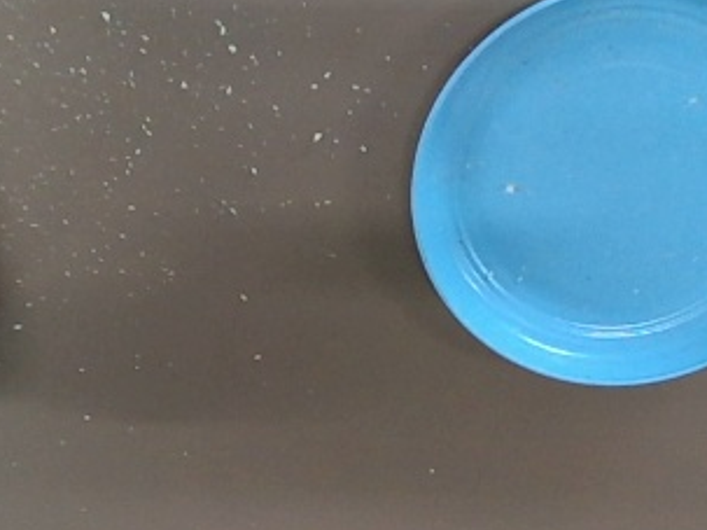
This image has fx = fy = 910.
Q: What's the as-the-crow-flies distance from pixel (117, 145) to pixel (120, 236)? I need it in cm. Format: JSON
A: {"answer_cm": 4.9}
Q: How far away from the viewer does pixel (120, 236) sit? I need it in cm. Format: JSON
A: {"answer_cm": 47.2}
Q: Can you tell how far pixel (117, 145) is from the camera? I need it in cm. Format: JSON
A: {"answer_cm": 45.1}
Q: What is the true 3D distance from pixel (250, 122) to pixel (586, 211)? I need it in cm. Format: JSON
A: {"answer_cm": 16.8}
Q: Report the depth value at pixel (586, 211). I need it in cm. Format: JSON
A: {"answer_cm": 43.4}
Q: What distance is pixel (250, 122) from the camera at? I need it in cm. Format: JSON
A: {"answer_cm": 44.0}
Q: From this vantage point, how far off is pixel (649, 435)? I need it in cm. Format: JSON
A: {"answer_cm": 48.9}
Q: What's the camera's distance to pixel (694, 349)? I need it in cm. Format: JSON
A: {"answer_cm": 44.3}
